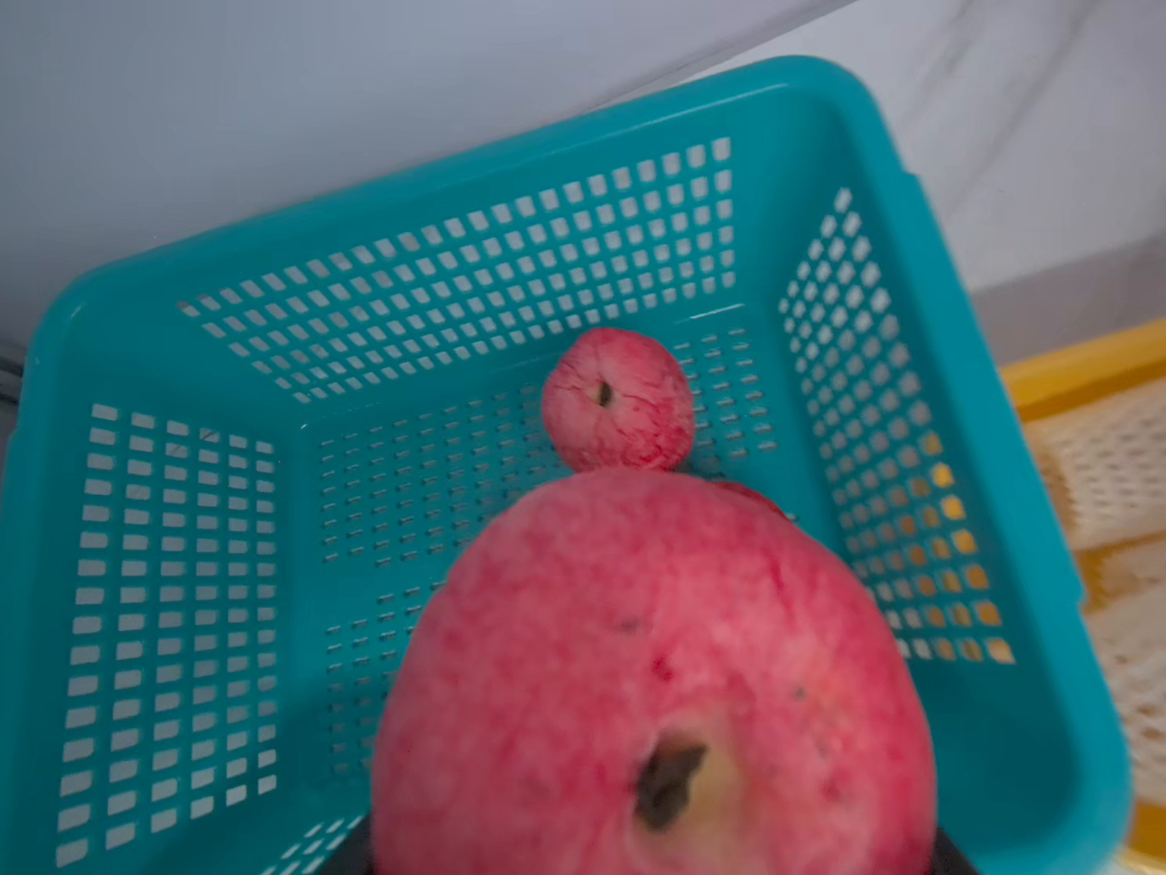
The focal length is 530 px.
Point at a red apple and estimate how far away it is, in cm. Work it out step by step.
Location: (598, 621)
Edges: (387, 705), (919, 705)
Size in pixels = 919 - 387 = 532 px
Actual size: about 6.4 cm
Distance = focal length * actual size / size in pixels = 530 * 6.4 / 532 = 6.4 cm
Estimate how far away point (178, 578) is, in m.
0.237
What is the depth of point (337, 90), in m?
0.301
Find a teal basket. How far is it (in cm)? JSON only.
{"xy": [280, 432], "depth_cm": 29.7}
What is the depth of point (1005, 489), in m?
0.153
